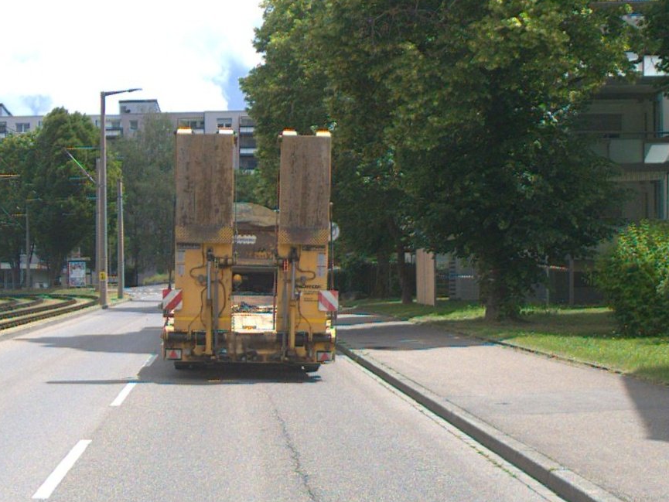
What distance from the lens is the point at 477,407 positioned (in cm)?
1362

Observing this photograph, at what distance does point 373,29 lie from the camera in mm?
30456

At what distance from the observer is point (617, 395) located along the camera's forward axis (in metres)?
14.2

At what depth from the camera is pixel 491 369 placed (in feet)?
60.9

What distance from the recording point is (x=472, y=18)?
29499 mm

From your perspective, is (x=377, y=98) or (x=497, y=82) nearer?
(x=497, y=82)

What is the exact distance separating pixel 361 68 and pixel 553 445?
2324 cm

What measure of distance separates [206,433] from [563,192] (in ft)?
63.2

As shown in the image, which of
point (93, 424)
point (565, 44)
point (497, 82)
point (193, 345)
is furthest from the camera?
point (497, 82)

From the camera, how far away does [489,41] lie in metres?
26.6

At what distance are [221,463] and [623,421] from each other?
4154mm

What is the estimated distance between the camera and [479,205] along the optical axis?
30.1m

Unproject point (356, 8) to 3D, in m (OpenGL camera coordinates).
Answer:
(0.53, 5.62, -30.53)

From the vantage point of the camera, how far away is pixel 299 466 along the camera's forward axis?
1008 cm

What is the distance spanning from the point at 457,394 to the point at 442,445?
377cm

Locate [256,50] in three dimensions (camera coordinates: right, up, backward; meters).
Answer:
(-3.39, 8.28, -54.27)

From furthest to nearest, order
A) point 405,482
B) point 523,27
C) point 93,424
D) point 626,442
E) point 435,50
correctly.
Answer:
point 435,50, point 523,27, point 93,424, point 626,442, point 405,482

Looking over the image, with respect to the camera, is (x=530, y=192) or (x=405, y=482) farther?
(x=530, y=192)

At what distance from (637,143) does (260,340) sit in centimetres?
2538

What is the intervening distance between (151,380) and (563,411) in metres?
6.92

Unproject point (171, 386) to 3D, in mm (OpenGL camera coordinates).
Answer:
(-2262, -1783, -17178)

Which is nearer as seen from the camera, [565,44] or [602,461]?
[602,461]

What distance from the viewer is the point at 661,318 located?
2617 centimetres
